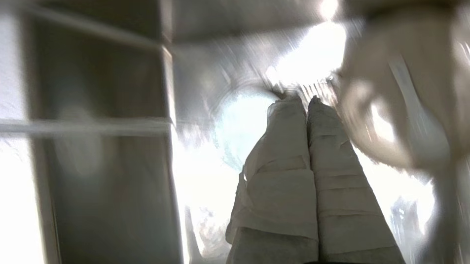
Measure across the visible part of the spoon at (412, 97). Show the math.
Actual size ≈ 14.8 cm
Edge pixels: (398, 55), (436, 164)
Apparent size = √((436 - 398)² + (164 - 55)²) = 115 px
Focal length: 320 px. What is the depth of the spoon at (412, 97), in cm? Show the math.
Depth = focal length × actual size / apparent size = 320 × 14.8 / 115 = 41.2 cm
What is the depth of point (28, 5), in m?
0.31
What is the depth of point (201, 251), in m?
0.53
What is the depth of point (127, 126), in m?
0.45
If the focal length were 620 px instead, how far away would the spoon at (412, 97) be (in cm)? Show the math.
Depth = focal length × actual size / apparent size = 620 × 14.8 / 115 = 79.8 cm
